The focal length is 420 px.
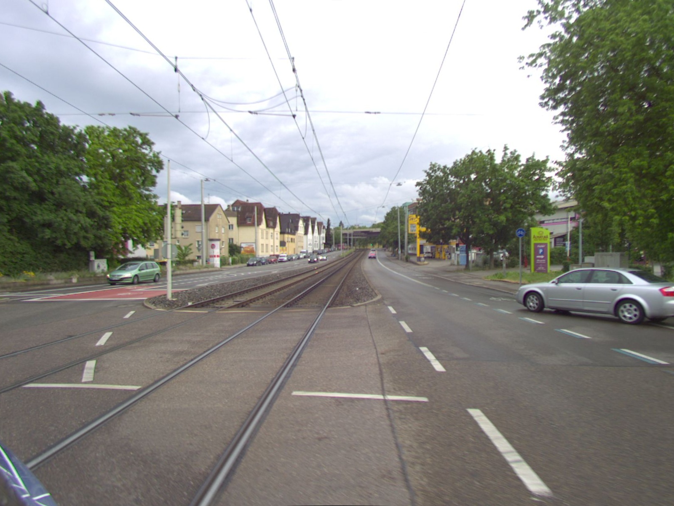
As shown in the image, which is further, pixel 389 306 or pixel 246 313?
pixel 389 306

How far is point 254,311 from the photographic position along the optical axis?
1132cm

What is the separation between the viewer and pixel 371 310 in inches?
448

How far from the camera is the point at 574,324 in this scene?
31.8 feet

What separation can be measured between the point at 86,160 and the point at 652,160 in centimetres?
3978

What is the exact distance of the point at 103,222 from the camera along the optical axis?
36.9 m

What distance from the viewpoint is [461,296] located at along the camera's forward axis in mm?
16949

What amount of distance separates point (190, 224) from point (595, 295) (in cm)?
7340

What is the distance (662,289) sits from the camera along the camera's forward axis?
10.0 m

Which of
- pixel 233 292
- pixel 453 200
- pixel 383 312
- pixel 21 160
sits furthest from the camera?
pixel 453 200

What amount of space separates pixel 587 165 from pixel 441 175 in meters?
27.1

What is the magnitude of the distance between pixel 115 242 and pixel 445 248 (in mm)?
55301

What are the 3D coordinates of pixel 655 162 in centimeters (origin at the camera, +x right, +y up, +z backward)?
(1055, 290, -1382)

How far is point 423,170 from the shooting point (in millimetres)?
45064

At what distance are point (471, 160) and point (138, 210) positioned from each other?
3343 centimetres

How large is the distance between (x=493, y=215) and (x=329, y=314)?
31058 mm

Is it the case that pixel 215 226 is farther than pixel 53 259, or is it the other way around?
pixel 215 226

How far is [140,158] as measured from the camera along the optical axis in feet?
129

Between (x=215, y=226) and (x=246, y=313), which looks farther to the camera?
(x=215, y=226)

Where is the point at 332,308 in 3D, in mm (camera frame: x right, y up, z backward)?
(-133, -1536, -12077)

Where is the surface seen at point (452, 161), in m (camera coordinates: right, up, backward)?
(12.00, 9.24, -43.54)

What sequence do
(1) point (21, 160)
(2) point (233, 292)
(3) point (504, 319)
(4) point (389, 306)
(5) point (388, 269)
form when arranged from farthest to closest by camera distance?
(5) point (388, 269) → (1) point (21, 160) → (2) point (233, 292) → (4) point (389, 306) → (3) point (504, 319)

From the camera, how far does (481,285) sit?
24.6 meters
